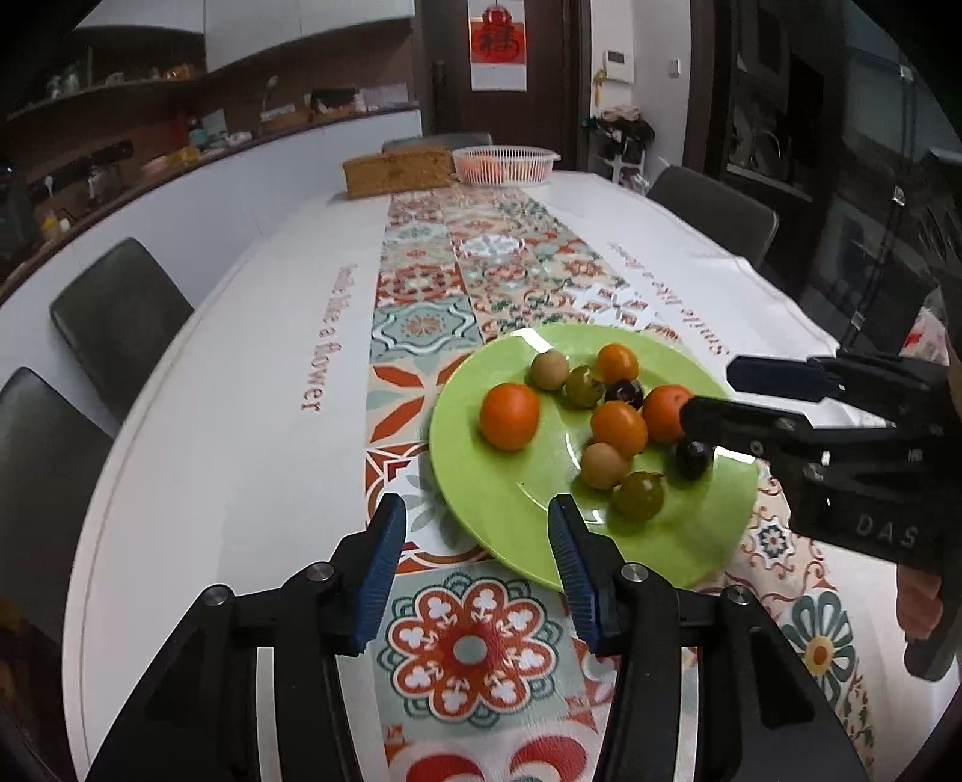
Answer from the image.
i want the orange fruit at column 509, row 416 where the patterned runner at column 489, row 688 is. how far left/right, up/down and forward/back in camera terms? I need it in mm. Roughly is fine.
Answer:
left 13 mm, down 126 mm, back 74 mm
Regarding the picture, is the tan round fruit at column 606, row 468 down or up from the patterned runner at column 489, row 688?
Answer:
up
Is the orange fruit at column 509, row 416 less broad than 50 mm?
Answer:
yes
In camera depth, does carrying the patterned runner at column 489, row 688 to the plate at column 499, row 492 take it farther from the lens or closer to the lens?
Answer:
farther
